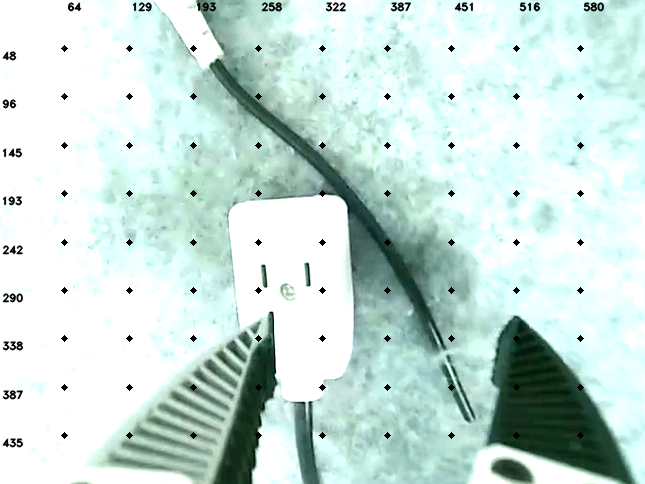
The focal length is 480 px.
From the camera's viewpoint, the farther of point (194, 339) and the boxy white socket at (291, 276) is point (194, 339).
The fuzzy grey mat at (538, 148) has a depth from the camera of 12.9 centimetres.
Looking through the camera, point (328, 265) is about 12.6 centimetres away.
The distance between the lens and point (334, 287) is 12.7 centimetres.
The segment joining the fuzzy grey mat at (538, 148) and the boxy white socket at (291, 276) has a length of 7.5 centimetres.
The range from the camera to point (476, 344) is 14.3 centimetres.
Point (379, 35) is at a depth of 13.1 centimetres.
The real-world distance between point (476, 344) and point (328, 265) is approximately 5.3 centimetres.
